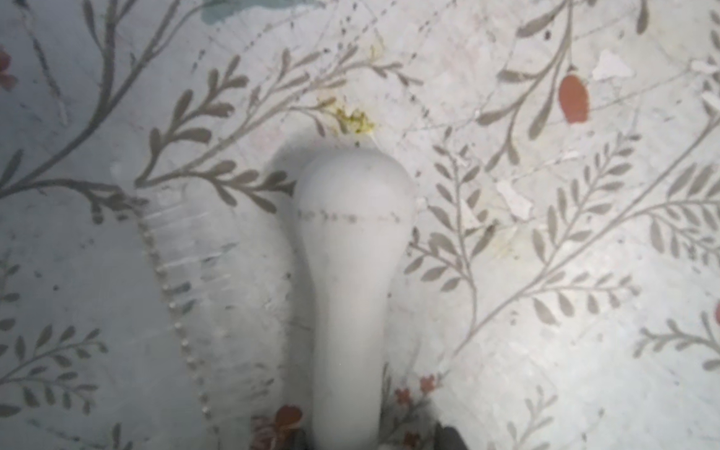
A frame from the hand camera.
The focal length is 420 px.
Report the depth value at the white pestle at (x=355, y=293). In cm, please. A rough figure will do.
8 cm
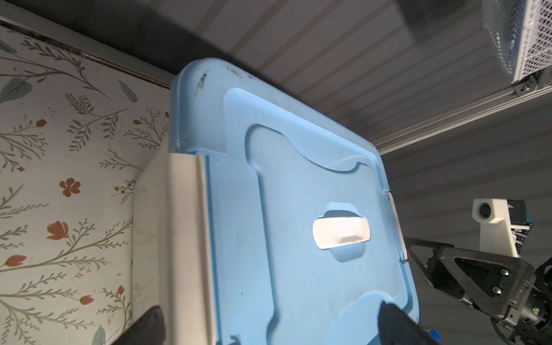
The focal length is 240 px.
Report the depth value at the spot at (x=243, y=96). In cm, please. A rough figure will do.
17 cm
